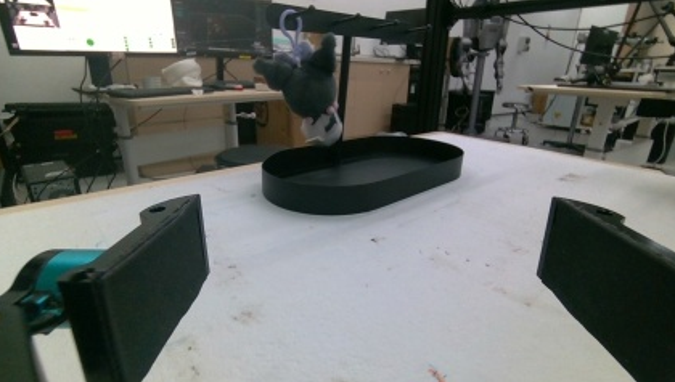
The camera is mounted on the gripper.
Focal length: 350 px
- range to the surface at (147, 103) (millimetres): 1241
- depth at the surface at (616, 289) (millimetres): 72
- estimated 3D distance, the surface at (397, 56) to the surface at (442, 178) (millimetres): 3301
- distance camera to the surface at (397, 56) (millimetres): 3422
